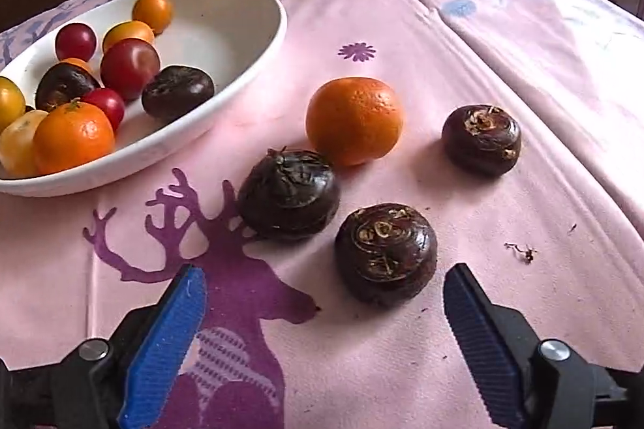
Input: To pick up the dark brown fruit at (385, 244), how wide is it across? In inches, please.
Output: Approx. 1.5 inches.
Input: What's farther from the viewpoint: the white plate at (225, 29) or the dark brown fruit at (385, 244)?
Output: The white plate.
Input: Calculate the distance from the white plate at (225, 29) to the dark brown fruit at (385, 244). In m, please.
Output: Approx. 0.235 metres.
